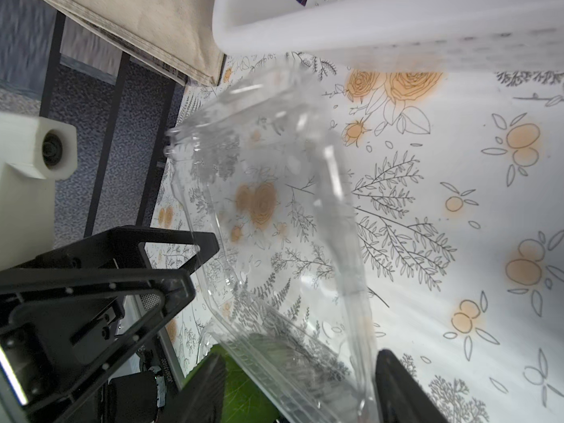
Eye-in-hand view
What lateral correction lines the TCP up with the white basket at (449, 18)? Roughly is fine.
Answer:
33 millimetres right
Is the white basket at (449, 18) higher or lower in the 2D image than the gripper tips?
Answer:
higher
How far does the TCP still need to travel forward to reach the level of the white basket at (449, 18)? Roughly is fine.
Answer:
~8 millimetres
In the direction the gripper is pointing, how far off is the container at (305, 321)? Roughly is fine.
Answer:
~95 millimetres
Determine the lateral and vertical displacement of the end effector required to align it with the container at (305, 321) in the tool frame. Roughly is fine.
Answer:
6 millimetres right, then 82 millimetres down
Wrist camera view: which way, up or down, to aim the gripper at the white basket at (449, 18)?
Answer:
up
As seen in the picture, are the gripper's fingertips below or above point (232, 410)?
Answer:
above
